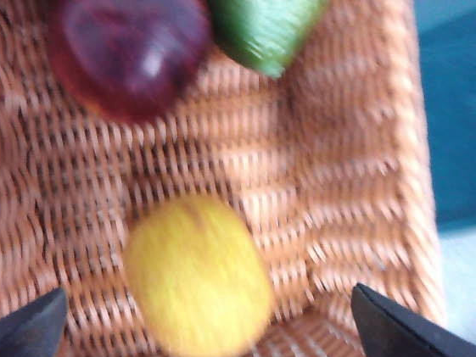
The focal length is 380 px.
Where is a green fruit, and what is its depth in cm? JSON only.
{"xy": [266, 30], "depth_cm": 15.1}
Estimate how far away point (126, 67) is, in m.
0.13
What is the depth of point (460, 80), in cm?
22.5
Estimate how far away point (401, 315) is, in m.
0.10
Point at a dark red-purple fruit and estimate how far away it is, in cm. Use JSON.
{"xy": [131, 52], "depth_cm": 13.0}
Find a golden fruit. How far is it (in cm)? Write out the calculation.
Location: (197, 279)
Opposite edges: (139, 307), (258, 253)
Size in pixels = √((258 - 139)² + (307 - 253)²) = 131 px
Actual size ≈ 5.4 cm
Depth = focal length · actual size / size in pixels = 380 · 5.4 / 131 = 15.7 cm
